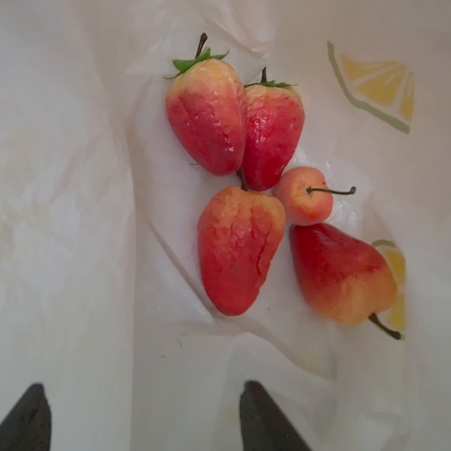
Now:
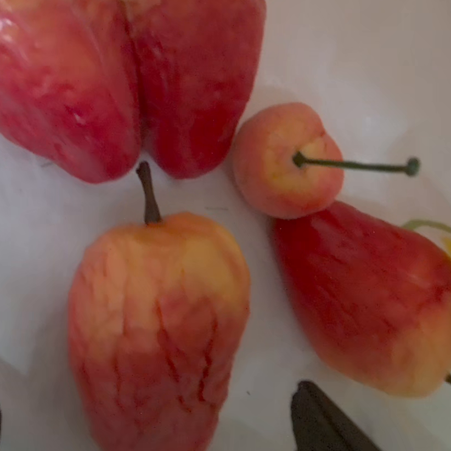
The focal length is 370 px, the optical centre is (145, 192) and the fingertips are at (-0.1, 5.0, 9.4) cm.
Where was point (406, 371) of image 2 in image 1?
[348, 298]
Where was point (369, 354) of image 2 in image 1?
[331, 289]
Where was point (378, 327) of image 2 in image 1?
[337, 275]
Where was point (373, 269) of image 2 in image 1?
[339, 251]
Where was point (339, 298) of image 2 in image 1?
[320, 262]
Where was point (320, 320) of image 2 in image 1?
[309, 275]
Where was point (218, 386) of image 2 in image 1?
[264, 265]
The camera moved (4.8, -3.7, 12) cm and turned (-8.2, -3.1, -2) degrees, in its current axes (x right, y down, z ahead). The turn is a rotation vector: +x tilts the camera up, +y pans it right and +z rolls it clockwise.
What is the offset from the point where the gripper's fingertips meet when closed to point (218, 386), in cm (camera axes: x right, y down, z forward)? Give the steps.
Same point in image 1: (264, 265)
Lens distortion: small
Without the rotation = (264, 265) rotated by (8.2, 3.1, 2) degrees = (282, 216)
Disparity in y = 216 - 386 = -170 px
Pixels from centre = 216 - 192 = 24 px
Depth = (focal length * move down - pixels from centre * move ahead) / disparity = (370 * (-3.7) - 24 * 12) / (-170) = (-1369 - 288) / (-170) = -1657 / (-170) = 9.7 cm
Right of the camera ~ 1.9 cm
Down from the camera ~ 4.8 cm
From the fingertips = (right, down, depth) - fingertips = (1.9, 4.8, 9.7) - (-0.1, 5.0, 9.4) = (2.0, -0.2, 0.3) cm
Between the fingers? maybe
